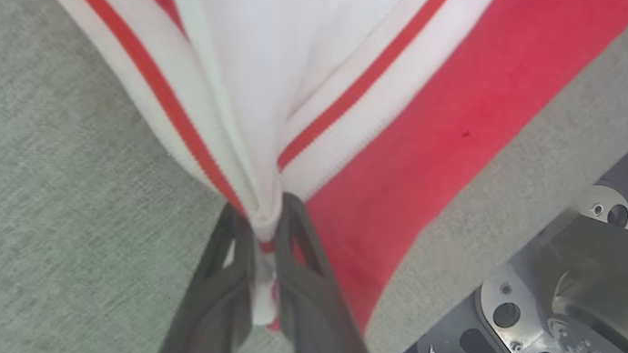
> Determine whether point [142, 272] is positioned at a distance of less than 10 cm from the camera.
no
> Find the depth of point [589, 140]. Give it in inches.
6.7 in
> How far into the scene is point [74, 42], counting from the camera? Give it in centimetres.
11.6 cm
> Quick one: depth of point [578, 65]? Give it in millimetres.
155 mm
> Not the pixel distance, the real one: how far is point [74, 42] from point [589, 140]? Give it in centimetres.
17.8 cm
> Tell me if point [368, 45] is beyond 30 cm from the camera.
no
